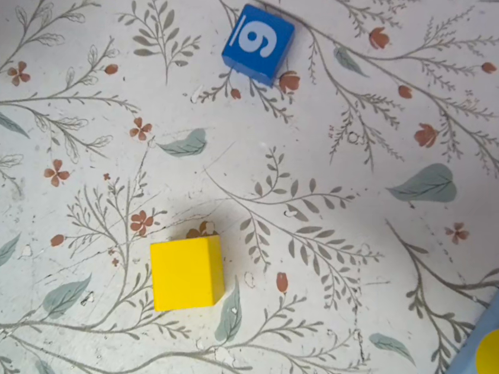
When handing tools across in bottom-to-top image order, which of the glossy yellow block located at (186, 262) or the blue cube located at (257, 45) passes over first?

The glossy yellow block.

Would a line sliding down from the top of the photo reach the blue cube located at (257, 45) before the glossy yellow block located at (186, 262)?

Yes.

